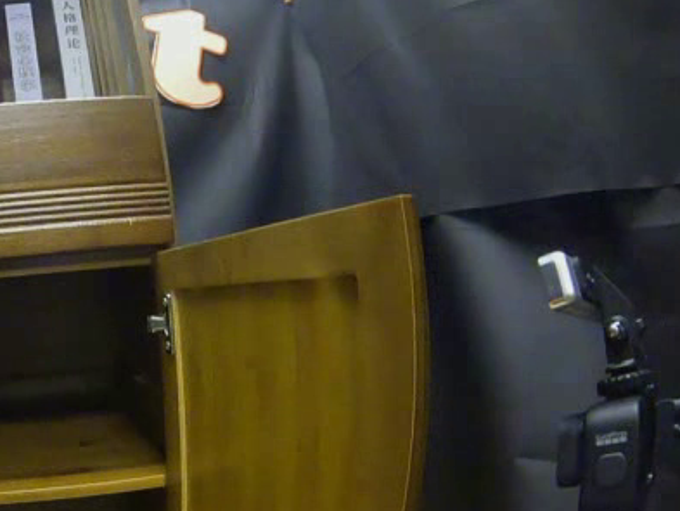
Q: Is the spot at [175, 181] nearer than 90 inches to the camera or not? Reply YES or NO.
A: YES
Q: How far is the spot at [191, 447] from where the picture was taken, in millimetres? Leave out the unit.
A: 395
